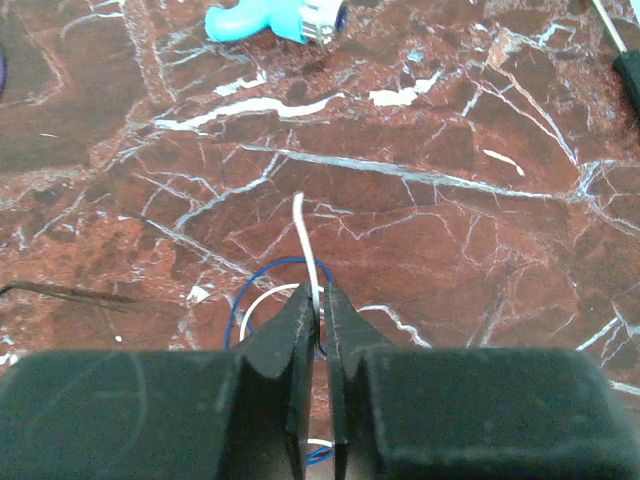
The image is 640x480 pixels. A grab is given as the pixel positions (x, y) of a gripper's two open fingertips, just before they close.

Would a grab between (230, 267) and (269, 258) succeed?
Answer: No

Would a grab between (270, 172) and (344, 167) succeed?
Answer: No

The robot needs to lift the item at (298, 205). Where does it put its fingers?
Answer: [[276, 269], [343, 254]]

